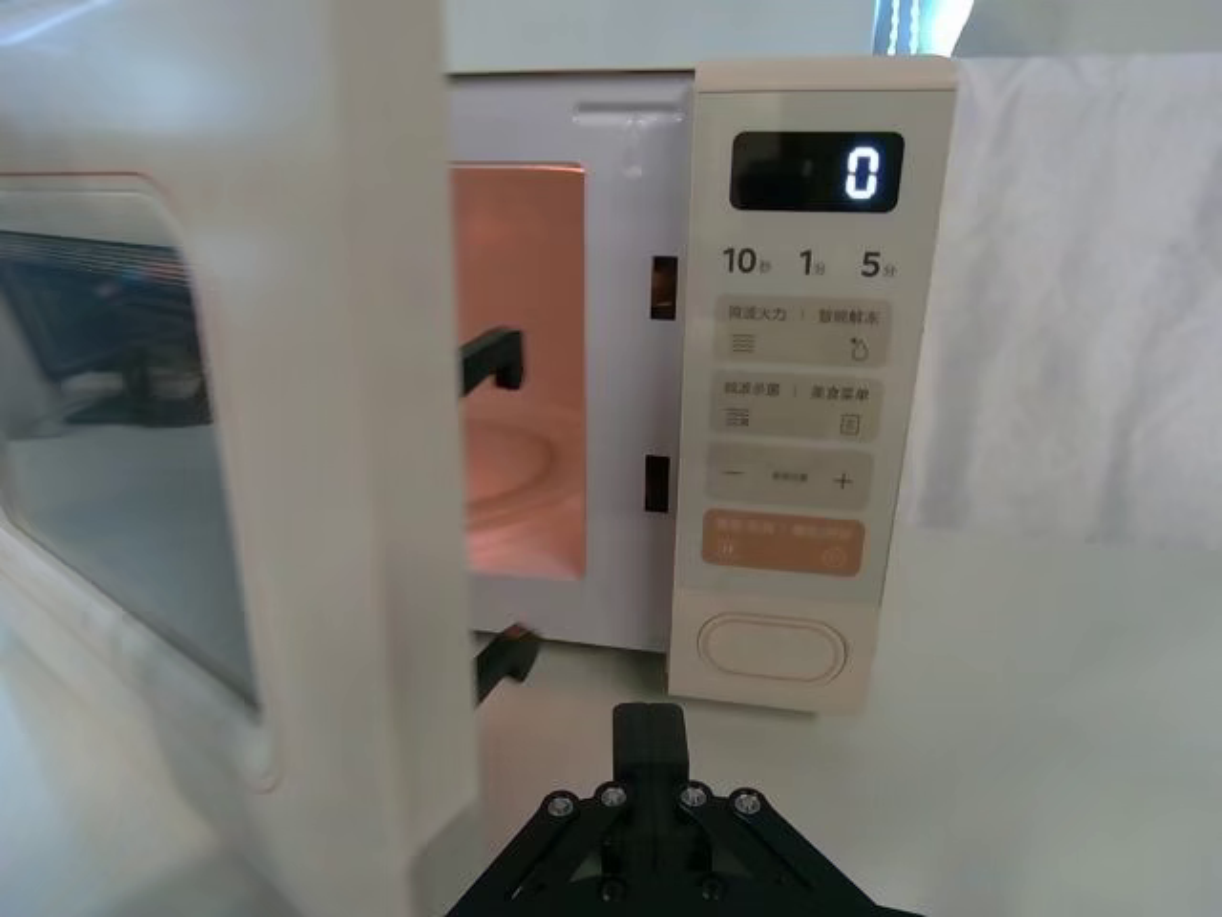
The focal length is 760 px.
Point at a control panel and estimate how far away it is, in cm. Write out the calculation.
Pixel: (772, 648)
Opposite edges: (787, 708), (826, 62)
Span in pixels = √((826 − 787)² + (708 − 62)²) = 647 px
Physical span ≈ 23.3 cm
Distance from the camera = focal length × physical span / span in pixels = 760 × 23.3 / 647 = 27.4 cm
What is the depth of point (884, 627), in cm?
38.8
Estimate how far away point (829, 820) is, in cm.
26.8
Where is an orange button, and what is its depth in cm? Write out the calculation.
Pixel: (779, 545)
Opposite edges: (704, 535), (862, 549)
Span in pixels = √((862 − 704)² + (549 − 535)²) = 159 px
Physical span ≈ 5.7 cm
Distance from the camera = focal length × physical span / span in pixels = 760 × 5.7 / 159 = 27.2 cm
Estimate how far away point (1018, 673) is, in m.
0.352
